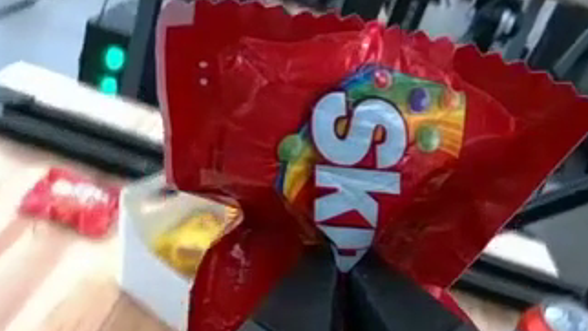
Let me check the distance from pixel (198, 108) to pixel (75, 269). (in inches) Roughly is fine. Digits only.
17

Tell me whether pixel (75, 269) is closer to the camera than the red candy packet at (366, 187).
No.

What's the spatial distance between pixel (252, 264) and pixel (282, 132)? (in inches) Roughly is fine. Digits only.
1

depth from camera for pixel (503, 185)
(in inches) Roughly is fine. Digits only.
5

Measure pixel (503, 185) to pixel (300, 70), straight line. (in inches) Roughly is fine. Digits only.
2

